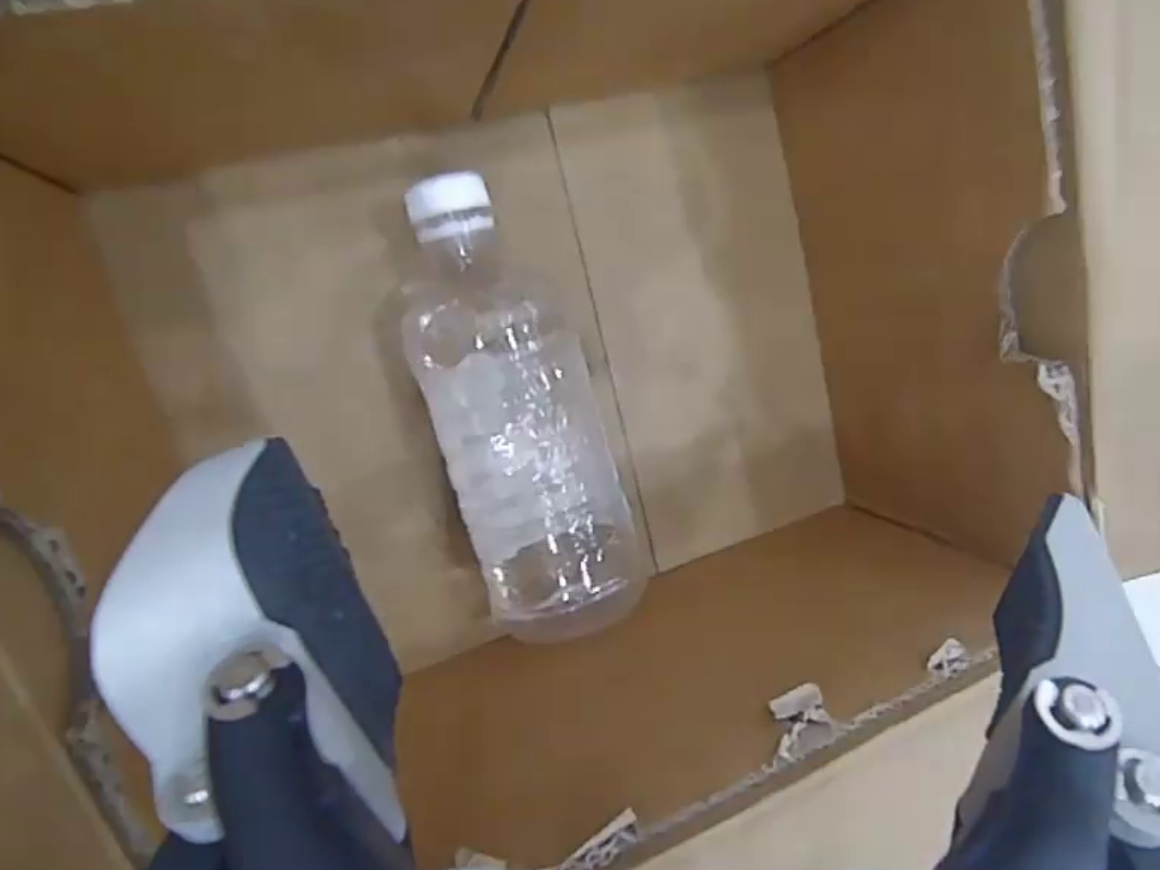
Input: For a two-finger grasp, how wide is the bottle at (497, 361) in cm?
Output: ~6.5 cm
Input: longest dimension the bottle at (497, 361)
Answer in cm.
Output: ~19.3 cm
Input: depth from camera for the white cap at (450, 202)
Answer in cm.
Output: ~25.4 cm
Input: Now find how far the box at (924, 208) is from the bottle at (497, 361). Answer in cm.
Output: ~18.0 cm
